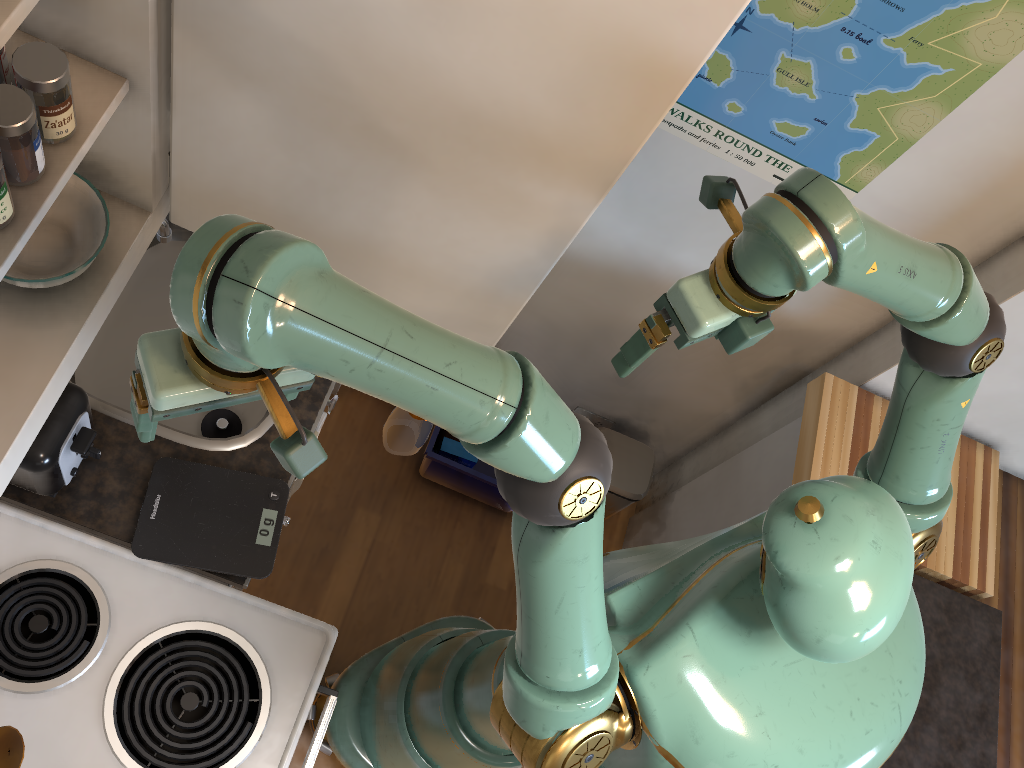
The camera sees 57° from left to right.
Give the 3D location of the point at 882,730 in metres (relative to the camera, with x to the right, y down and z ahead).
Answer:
(0.362, 0.338, 0.922)

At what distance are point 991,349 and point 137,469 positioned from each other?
4.113 feet

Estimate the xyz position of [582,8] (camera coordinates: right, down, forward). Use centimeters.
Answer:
(5.0, -26.8, 67.3)

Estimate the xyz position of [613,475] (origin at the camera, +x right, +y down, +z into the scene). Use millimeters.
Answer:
(266, 240, 2476)

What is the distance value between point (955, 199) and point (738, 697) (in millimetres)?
1055

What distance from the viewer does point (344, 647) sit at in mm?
2407

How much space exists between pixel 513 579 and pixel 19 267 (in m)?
1.833

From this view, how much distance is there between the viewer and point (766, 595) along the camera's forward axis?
822 mm

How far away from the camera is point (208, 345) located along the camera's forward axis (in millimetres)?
550

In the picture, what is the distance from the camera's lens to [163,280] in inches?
72.46

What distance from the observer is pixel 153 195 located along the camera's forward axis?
3.430ft

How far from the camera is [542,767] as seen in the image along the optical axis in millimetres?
860

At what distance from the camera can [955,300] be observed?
81.5 centimetres

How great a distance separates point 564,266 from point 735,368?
484 millimetres

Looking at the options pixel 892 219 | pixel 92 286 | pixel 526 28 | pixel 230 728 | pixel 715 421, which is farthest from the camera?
pixel 715 421

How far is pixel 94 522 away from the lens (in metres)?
1.483

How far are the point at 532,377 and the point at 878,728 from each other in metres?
0.550

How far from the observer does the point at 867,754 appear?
91.2 centimetres

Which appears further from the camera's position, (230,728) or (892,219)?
(892,219)

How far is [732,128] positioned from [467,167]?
0.857 meters

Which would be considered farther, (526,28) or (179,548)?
(179,548)

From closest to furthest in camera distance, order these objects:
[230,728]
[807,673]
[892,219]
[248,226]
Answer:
[248,226]
[807,673]
[230,728]
[892,219]

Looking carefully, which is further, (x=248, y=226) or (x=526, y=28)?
(x=526, y=28)
